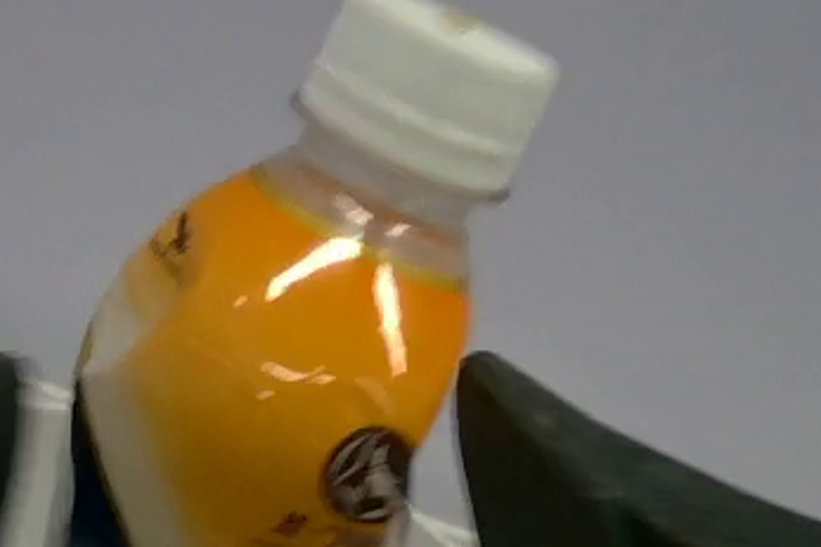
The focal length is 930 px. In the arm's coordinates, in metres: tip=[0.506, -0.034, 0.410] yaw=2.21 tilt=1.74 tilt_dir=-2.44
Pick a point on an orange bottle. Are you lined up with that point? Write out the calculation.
Orange bottle: at (273, 354)
Going straight down, the gripper lands at: (240, 372)
Gap right in the image ≈ -0.002 m
Gap up in the image ≈ -0.018 m
Image right, in the arm's axes = (cos(yaw), sin(yaw)) = (cos(2.21), sin(2.21)) = (-0.597, 0.803)
Image up, in the arm's axes = (-sin(yaw), cos(yaw)) = (-0.803, -0.597)
Move = gap right · image right + gap up · image up = -0.002 · (-0.597, 0.803) + (-0.018) · (-0.803, -0.597) = (0.016, 0.009) m
Target = tip + move = (0.506, -0.034) + (0.016, 0.009) = (0.522, -0.025) m
Length of the move = √(0.016² + 0.009²) = 0.018 m
Lined up (within 0.02 m)? 0.018 < 0.02, so yes
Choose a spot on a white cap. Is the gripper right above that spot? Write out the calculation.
White cap: at (424, 86)
Going straight down, the gripper lands at: (240, 372)
Gap right in the image ≈ 0.008 m
Gap up in the image ≈ 0.005 m
Image right, in the arm's axes = (cos(yaw), sin(yaw)) = (cos(2.21), sin(2.21)) = (-0.597, 0.803)
Image up, in the arm's axes = (-sin(yaw), cos(yaw)) = (-0.803, -0.597)
Move = gap right · image right + gap up · image up = 0.008 · (-0.597, 0.803) + 0.005 · (-0.803, -0.597) = (-0.009, 0.003) m
Target = tip + move = (0.506, -0.034) + (-0.009, 0.003) = (0.497, -0.031) m
Length of the move = √((-0.009)² + 0.003²) = 0.009 m
Lined up (within 0.02 m)? 0.009 < 0.02, so yes
